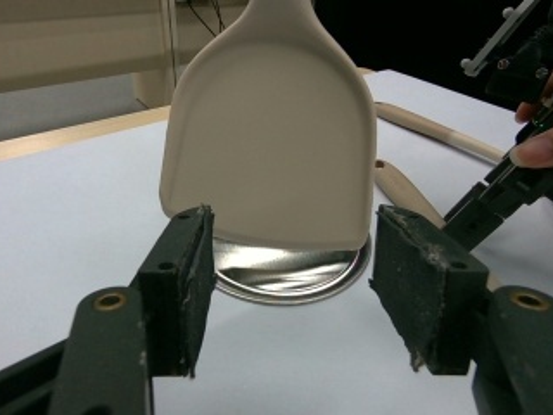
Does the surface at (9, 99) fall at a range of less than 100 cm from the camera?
nope

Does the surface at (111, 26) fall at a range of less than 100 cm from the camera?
nope

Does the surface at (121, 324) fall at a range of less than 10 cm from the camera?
yep

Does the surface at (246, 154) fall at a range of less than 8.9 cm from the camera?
nope

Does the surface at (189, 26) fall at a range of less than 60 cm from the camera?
nope

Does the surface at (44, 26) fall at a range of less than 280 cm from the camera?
yep

